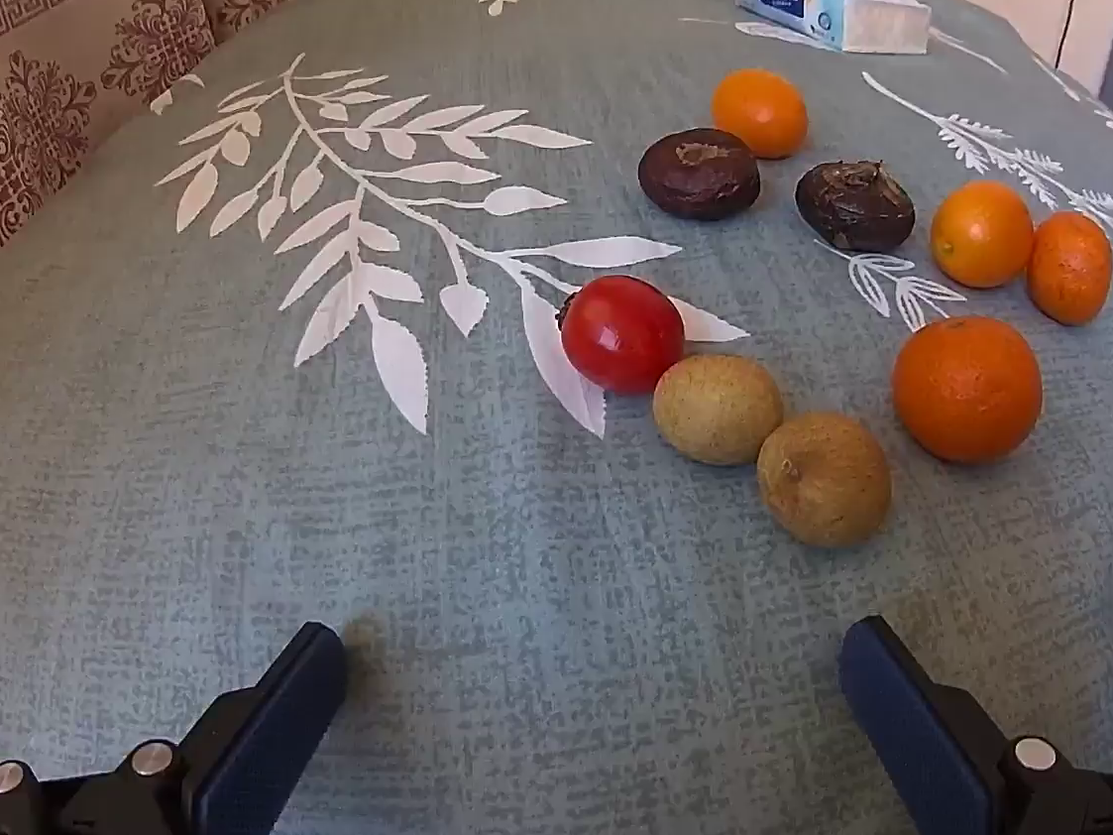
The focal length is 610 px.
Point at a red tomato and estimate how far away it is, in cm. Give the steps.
Position in the image: (623, 337)
Endpoints: (584, 376), (657, 290)
Size in pixels = √((657 − 584)² + (376 − 290)²) = 113 px
True size ≈ 2.7 cm
Depth = focal length × true size ÷ size in pixels = 610 × 2.7 ÷ 113 = 14.6 cm
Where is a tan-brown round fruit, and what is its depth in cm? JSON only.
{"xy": [822, 467], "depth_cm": 11.1}
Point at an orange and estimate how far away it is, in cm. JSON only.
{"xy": [964, 383], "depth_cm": 11.8}
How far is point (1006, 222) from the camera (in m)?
0.157
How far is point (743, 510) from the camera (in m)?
0.129
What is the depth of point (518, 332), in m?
0.163
